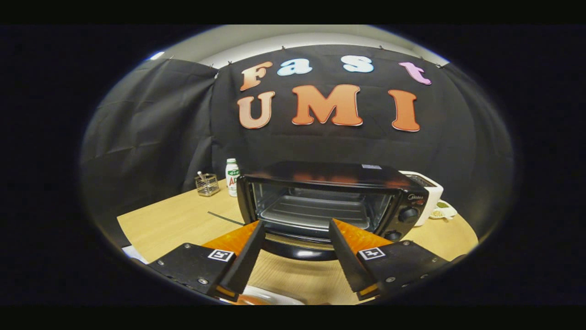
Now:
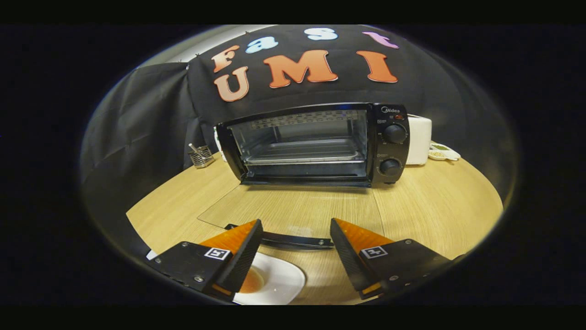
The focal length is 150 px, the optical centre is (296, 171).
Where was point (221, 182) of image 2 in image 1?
[226, 221]
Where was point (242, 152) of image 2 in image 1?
[257, 206]
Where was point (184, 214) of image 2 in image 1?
hidden
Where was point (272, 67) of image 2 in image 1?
[299, 98]
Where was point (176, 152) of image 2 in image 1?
[180, 166]
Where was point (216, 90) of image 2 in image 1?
[237, 112]
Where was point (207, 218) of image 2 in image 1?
hidden
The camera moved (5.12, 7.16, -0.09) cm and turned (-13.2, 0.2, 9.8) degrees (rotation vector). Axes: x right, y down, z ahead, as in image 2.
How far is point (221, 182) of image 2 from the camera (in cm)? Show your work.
Same point in image 1: (226, 221)
Lens distortion: too large to triangulate
Depth ≈ 43.9 cm
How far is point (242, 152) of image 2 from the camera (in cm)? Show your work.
Same point in image 1: (257, 206)
Lens distortion: too large to triangulate
Depth ≈ 33.3 cm
